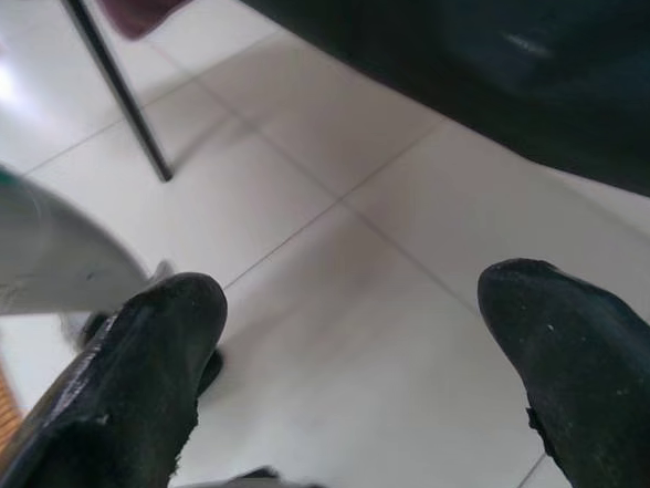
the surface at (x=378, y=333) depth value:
0.816 m
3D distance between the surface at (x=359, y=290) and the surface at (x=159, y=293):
0.770 m
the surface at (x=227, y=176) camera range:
0.924 m
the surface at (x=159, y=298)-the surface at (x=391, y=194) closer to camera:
the surface at (x=159, y=298)
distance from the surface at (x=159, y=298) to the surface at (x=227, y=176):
0.875 m
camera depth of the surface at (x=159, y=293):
0.082 m
